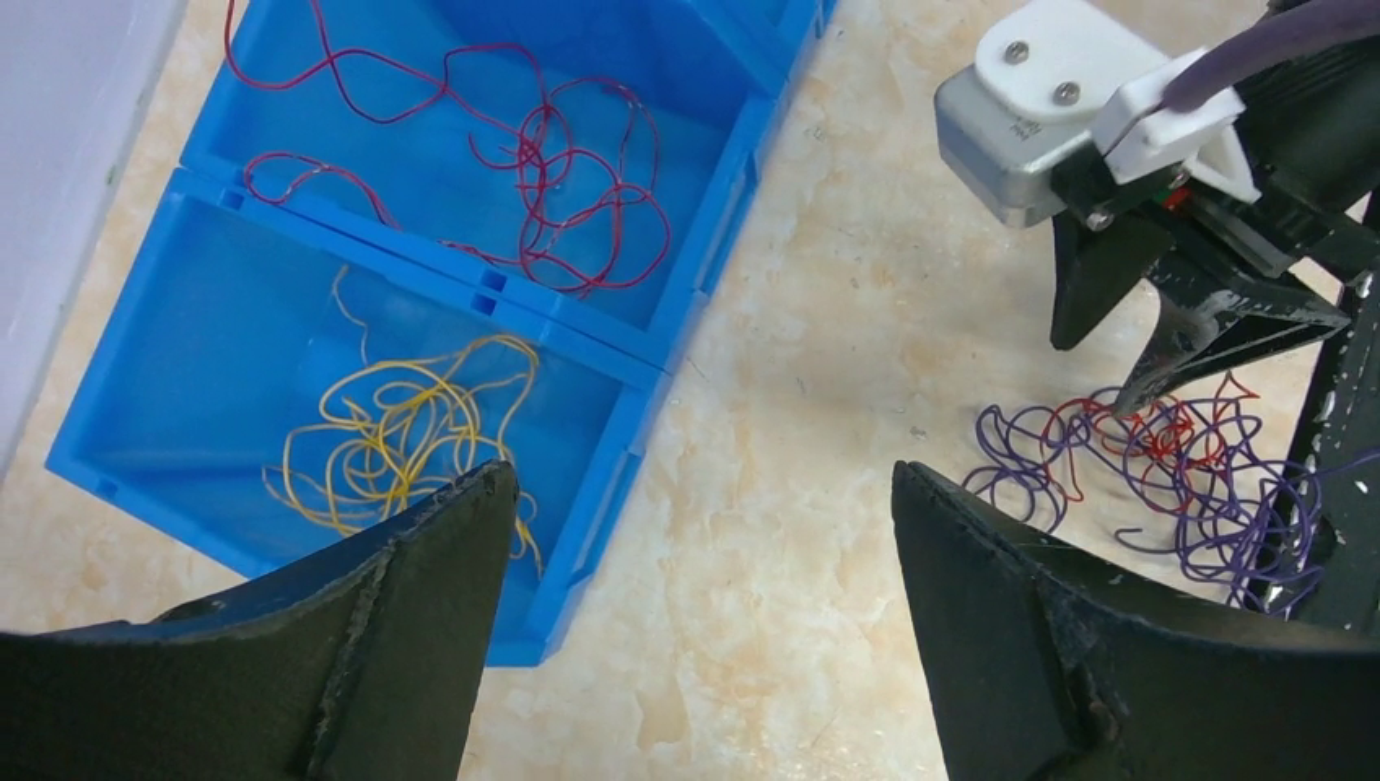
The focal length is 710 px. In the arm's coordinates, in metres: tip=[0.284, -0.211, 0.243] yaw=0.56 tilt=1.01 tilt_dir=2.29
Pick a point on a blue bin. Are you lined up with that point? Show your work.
Blue bin: pixel (231, 340)
Going straight down, the gripper lands at: (805, 481)
Offset right in the picture ≈ -0.291 m
Offset up in the picture ≈ 0.071 m
Picture right, in the arm's axes = (cos(yaw), sin(yaw)) = (cos(0.56), sin(0.56)) = (0.847, 0.531)
Picture up, in the arm's axes = (-sin(yaw), cos(yaw)) = (-0.531, 0.847)
Move = offset right * picture right + offset up * picture up = -0.291 * (0.847, 0.531) + 0.071 * (-0.531, 0.847) = (-0.284, -0.094) m
New position = tip + move = (0.284, -0.211) + (-0.284, -0.094) = (0.000, -0.305) m
Distance to move = sqrt((-0.284)^2 + (-0.094)^2) = 0.299 m
Lined up (within 0.02 m)? 0.299 >= 0.02, so no
